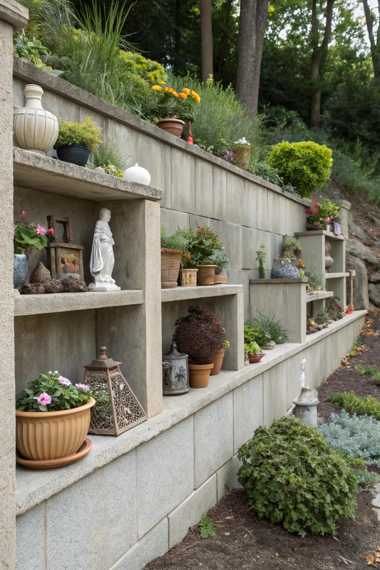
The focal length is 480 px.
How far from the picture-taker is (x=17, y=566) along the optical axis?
6.19 ft

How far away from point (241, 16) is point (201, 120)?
525 centimetres

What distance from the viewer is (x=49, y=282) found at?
2.38 meters

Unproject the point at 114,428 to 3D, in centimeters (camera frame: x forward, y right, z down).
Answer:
(260, -41, 78)

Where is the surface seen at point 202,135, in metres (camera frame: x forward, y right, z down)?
(5.70, 0.15, -1.78)

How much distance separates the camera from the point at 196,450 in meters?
3.33

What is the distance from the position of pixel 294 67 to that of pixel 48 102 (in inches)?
620

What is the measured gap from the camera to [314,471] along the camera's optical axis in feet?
11.0

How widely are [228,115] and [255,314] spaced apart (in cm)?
268

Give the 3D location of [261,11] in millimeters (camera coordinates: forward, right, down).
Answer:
(11094, 1649, -6353)

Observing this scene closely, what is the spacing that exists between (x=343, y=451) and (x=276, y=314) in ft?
6.62

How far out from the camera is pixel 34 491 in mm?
1933

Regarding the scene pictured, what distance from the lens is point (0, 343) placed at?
178 centimetres

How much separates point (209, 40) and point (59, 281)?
10.2 m

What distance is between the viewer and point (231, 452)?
3.91 m

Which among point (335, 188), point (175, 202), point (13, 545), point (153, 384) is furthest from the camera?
point (335, 188)

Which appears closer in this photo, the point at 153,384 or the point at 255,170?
the point at 153,384

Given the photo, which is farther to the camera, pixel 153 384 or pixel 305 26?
pixel 305 26

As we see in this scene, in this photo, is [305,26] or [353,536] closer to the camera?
[353,536]

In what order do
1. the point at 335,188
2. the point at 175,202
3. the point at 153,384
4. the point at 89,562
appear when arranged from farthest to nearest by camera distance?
the point at 335,188 → the point at 175,202 → the point at 153,384 → the point at 89,562

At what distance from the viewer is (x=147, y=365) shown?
290cm

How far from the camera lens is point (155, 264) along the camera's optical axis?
2977 millimetres

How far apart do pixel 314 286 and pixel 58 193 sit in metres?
5.69
